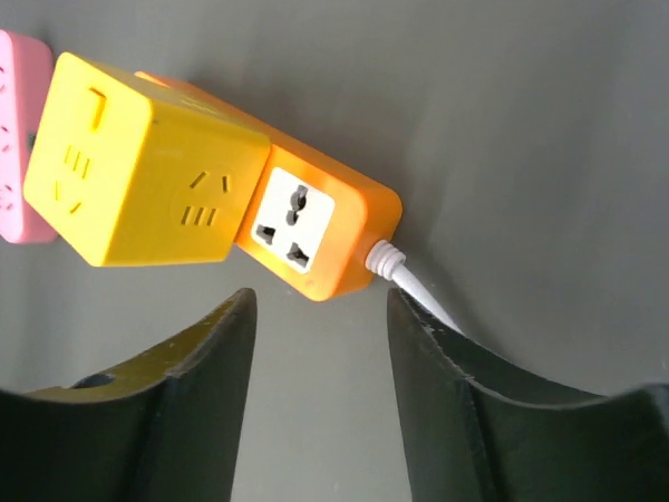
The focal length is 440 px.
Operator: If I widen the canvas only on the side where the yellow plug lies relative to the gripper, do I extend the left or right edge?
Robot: left
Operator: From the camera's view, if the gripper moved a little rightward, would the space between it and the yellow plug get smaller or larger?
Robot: larger
